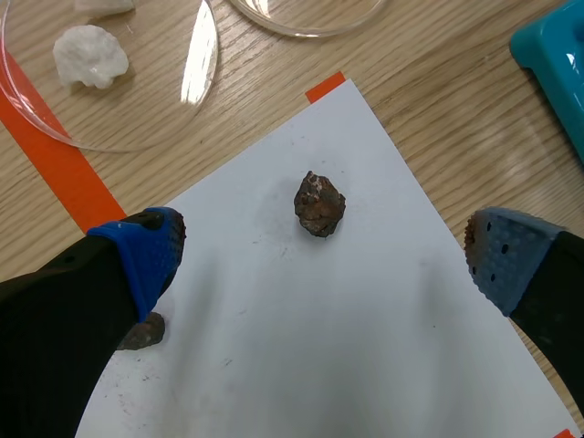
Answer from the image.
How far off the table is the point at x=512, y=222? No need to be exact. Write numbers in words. Eight centimetres.
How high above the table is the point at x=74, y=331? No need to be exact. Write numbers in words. Nine centimetres.
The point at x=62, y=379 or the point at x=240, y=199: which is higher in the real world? The point at x=62, y=379.
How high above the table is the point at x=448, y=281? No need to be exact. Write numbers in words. Zero centimetres.
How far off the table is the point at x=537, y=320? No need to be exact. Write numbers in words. Eight centimetres.
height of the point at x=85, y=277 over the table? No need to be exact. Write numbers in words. Nine centimetres.
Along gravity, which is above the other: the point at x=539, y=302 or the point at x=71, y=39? The point at x=539, y=302.
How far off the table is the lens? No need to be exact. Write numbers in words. Sixteen centimetres.
